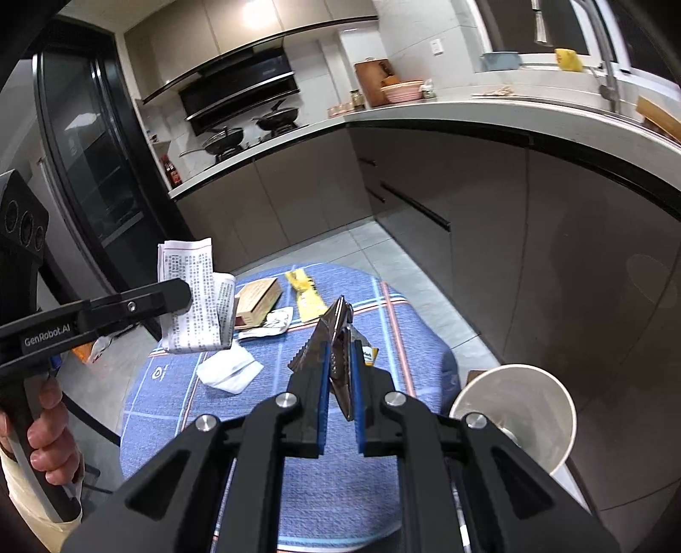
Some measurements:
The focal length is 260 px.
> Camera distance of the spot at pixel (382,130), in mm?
977 mm
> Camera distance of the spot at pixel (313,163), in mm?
1569 mm
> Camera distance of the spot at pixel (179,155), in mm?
1699 mm
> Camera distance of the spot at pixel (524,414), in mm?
349 mm
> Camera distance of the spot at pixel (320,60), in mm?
1564 mm
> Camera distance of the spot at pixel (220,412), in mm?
302 mm
